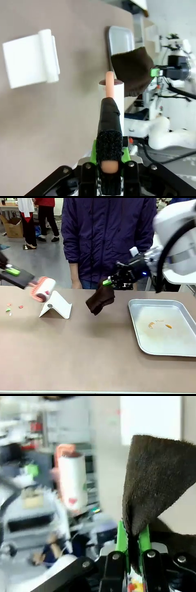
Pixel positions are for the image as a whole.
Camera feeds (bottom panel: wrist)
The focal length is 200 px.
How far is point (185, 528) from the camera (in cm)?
41.3
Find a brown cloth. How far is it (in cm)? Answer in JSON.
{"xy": [161, 476], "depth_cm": 12.0}
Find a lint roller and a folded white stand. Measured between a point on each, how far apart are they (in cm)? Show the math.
Lint roller: pixel (72, 483), depth ~ 34.4 cm
Folded white stand: pixel (151, 415), depth ~ 38.8 cm
Difference across the image ~ 19.8 cm
Depth difference = 38.8 - 34.4 = 4.4 cm
Straight-line distance = sqrt(difference across the image**2 + depth difference**2) = sqrt(19.8**2 + 4.4**2) = 20.3 cm
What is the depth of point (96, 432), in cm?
75.5
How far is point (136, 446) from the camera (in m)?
0.137
